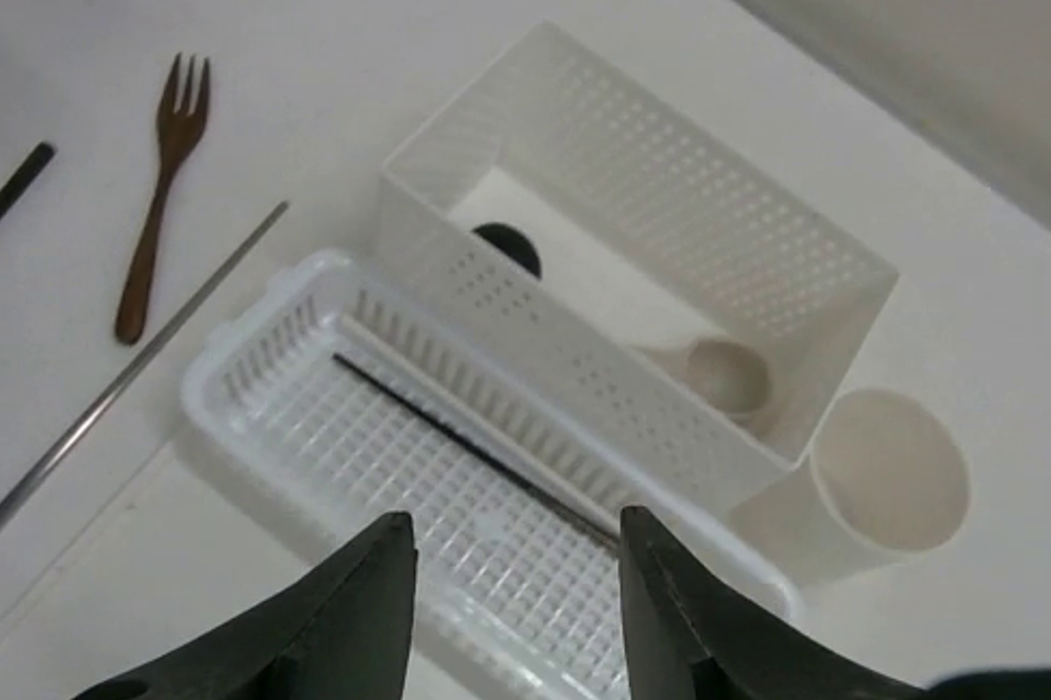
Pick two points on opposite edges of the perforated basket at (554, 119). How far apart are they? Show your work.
Actual size ≈ 13.9 cm
Opposite edges: (536, 389), (715, 141)
Size in the image = sqrt((715 - 536)^2 + (389 - 141)^2) = 306 px
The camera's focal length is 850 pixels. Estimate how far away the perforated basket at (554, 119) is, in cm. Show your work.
Distance = focal length * actual size / size in the image = 850 * 13.9 / 306 = 38.6 cm
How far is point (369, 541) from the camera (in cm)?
12.6
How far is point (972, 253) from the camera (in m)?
0.530
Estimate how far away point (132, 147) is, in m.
0.418
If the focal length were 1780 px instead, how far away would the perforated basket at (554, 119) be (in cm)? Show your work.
Distance = focal length * actual size / size in the image = 1780 * 13.9 / 306 = 80.9 cm
